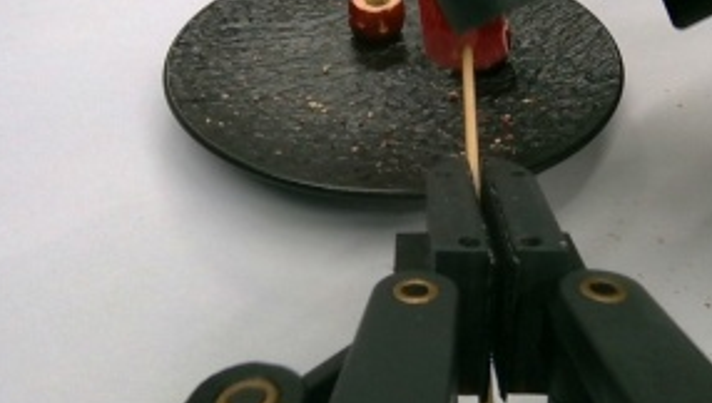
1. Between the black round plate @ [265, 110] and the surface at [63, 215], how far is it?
~8.5 centimeters
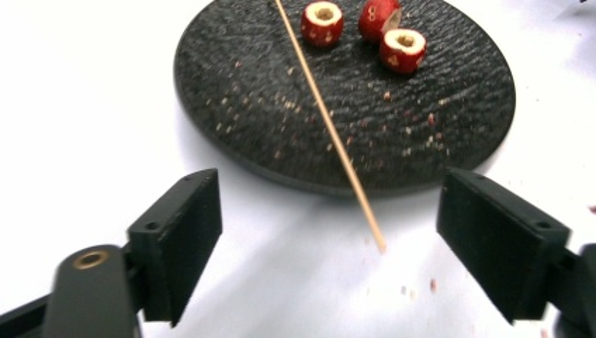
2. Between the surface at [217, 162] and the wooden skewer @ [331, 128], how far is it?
~6.6 centimeters
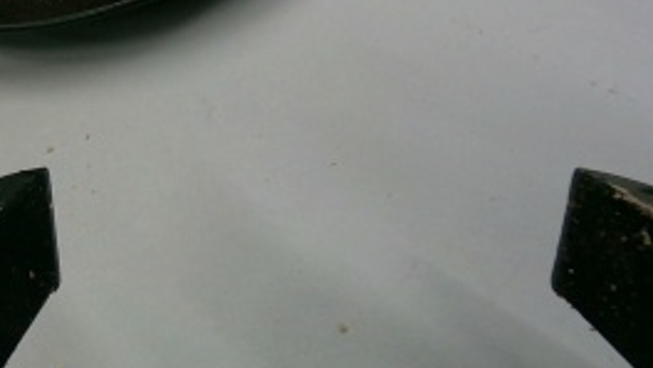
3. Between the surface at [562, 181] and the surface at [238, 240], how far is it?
~8.5 centimeters
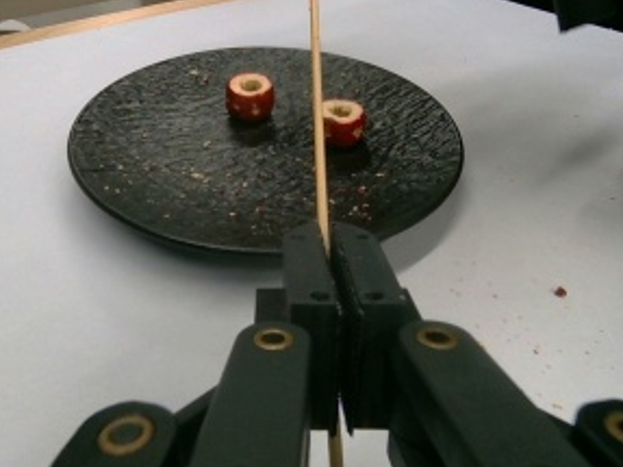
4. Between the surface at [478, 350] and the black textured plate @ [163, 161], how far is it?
~20.8 centimeters
